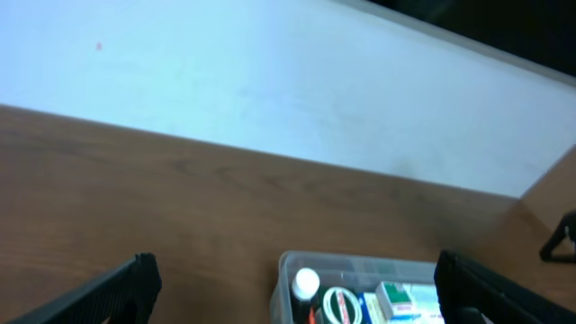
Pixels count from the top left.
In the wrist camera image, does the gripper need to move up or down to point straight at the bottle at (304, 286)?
down
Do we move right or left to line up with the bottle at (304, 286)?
right
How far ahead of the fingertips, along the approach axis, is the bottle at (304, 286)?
17.1cm
